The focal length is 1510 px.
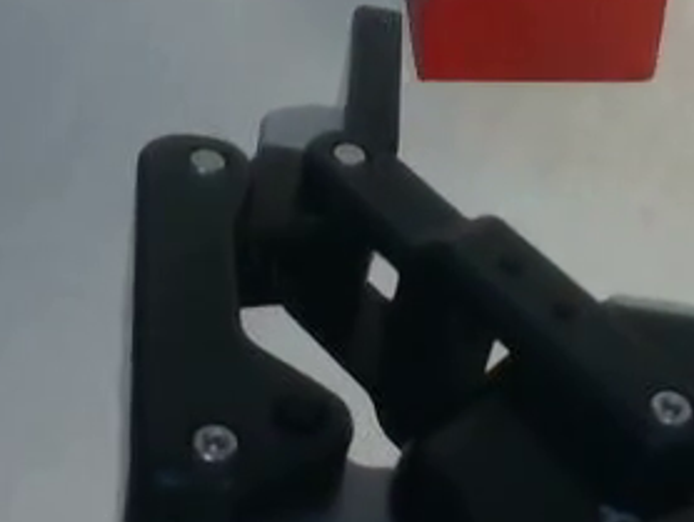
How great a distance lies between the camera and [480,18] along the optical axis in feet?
0.997

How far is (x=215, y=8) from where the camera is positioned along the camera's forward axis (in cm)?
35.3

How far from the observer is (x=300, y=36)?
35.7 centimetres

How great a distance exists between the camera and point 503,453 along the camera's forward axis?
14.3 centimetres

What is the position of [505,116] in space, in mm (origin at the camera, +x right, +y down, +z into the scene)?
(39, -36, 371)

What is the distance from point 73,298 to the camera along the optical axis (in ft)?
1.313

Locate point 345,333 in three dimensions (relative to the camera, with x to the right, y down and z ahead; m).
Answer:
(0.000, 0.009, 0.187)

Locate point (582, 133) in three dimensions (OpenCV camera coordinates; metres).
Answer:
(0.059, -0.032, 0.374)

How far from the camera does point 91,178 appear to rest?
1.244ft

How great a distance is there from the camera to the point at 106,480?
1.438 ft

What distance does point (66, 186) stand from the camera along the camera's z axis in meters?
0.380

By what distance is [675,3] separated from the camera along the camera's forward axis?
354 millimetres
